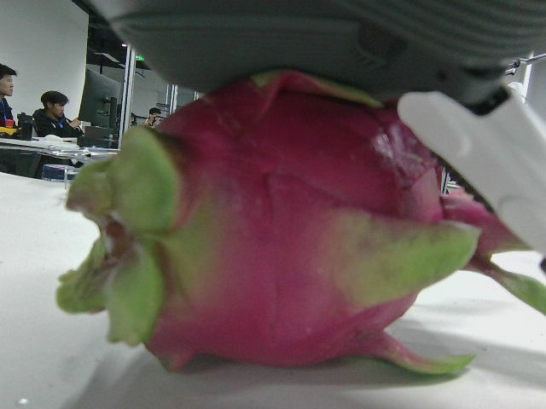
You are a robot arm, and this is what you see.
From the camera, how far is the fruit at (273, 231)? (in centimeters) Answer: 9.7 centimeters from the camera.
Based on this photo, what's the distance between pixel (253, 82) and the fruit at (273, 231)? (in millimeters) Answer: Estimated: 36 millimeters.
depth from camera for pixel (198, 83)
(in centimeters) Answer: Maybe 9.5 centimeters.
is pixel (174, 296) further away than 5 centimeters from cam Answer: Yes
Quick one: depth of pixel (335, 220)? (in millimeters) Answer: The depth is 98 millimeters.
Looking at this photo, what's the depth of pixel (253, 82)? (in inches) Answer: It's 3.6 inches away.
